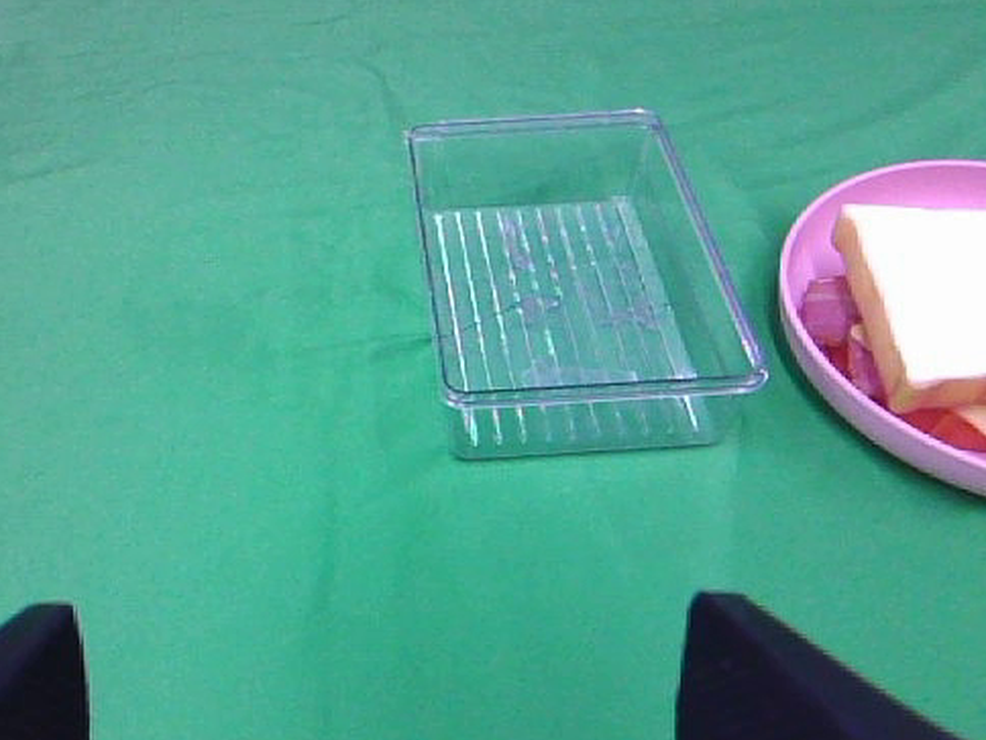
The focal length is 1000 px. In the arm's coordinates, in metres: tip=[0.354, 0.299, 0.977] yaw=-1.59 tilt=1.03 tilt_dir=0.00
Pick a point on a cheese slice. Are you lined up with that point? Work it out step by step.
Cheese slice: pixel (942, 280)
Where the gripper would land if lowered straight down: below the image
Error right in the image: about 0.249 m
Error up in the image: about 0.271 m
Image right, in the arm's axes = (cos(yaw), sin(yaw)) = (cos(-1.59), sin(-1.59)) = (-0.019, -1.000)
Image up, in the arm's axes = (-sin(yaw), cos(yaw)) = (1.000, -0.019)
Move = error right * image right + error up * image up = 0.249 * (-0.019, -1.000) + 0.271 * (1.000, -0.019) = (0.266, -0.254) m
New position = tip + move = (0.354, 0.299) + (0.266, -0.254) = (0.620, 0.045) m
Distance to move = sqrt(0.266^2 + (-0.254)^2) = 0.368 m
Lined up (within 0.02 m)? 0.368 >= 0.02, so no
